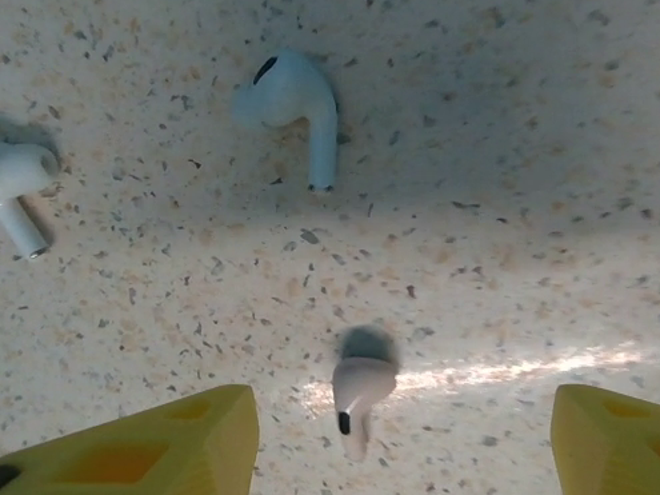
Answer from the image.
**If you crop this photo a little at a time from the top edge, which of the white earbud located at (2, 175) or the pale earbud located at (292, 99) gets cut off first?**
The pale earbud

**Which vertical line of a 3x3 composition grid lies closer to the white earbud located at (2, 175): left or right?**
Left

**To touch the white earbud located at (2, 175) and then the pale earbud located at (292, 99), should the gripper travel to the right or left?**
Right

